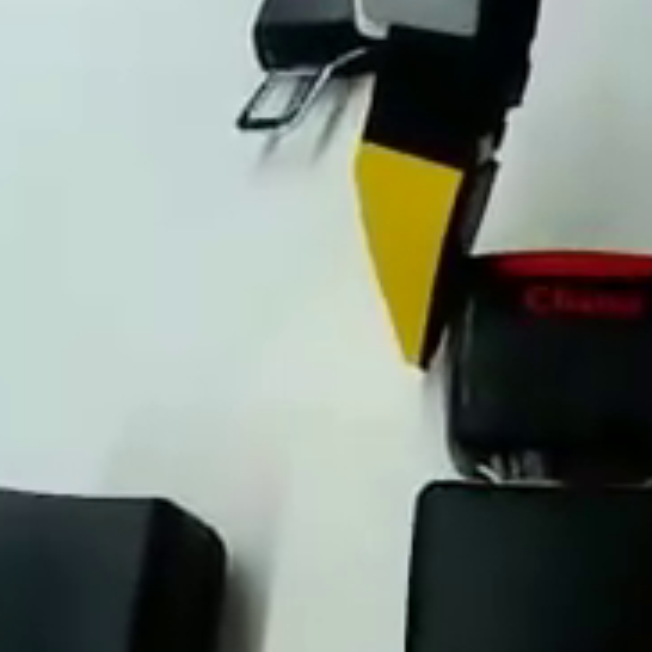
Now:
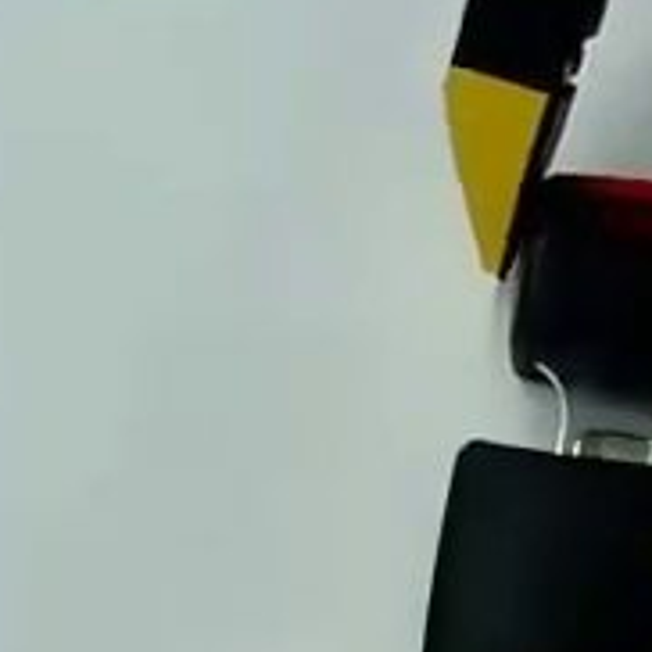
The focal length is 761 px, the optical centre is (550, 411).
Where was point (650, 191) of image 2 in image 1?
moved
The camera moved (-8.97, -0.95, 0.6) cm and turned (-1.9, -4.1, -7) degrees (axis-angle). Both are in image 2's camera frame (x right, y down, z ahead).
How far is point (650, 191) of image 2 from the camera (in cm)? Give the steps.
Same point in image 1: it moved, so can't triangulate
Depth by eye ≈ 15.2 cm
